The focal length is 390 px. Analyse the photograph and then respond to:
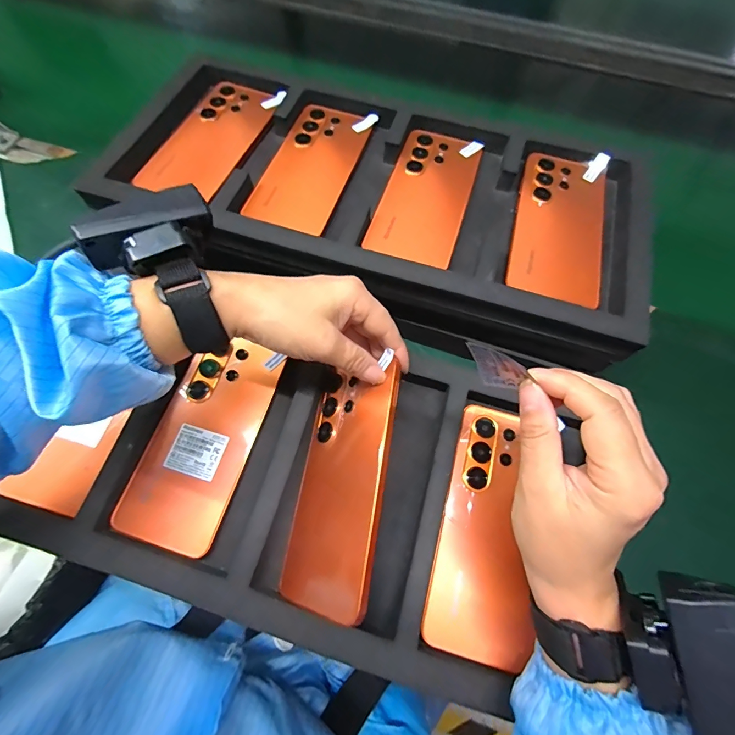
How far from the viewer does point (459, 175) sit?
37.5 centimetres

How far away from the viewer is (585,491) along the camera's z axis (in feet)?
0.591

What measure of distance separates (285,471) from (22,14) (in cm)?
101.2

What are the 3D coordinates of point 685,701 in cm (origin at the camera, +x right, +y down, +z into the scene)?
(14.0, 14.7, 17.1)

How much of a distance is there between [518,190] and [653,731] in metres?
0.388

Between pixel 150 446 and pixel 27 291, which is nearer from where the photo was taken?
pixel 27 291

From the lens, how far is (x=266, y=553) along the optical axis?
27.5 centimetres

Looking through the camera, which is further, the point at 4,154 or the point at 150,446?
the point at 4,154

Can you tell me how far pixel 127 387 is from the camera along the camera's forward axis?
0.670 feet

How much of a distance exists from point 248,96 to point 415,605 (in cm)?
50.2

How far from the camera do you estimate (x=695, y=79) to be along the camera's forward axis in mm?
592

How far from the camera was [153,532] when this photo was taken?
0.278m

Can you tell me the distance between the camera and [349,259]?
311mm

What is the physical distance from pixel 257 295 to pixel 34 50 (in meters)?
0.988

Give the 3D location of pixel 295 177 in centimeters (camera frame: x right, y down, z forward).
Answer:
(-6.9, -18.1, 36.7)

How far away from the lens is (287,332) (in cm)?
23.2

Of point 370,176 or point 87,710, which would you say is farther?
point 370,176

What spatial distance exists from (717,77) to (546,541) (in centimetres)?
82.3

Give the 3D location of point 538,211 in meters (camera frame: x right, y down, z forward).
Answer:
(0.156, -0.143, 0.354)

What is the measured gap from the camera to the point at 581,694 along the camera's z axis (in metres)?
0.192

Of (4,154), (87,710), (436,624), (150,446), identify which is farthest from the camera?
(4,154)

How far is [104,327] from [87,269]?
3.9 cm

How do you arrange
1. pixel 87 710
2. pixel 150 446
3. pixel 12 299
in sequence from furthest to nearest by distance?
pixel 150 446, pixel 87 710, pixel 12 299
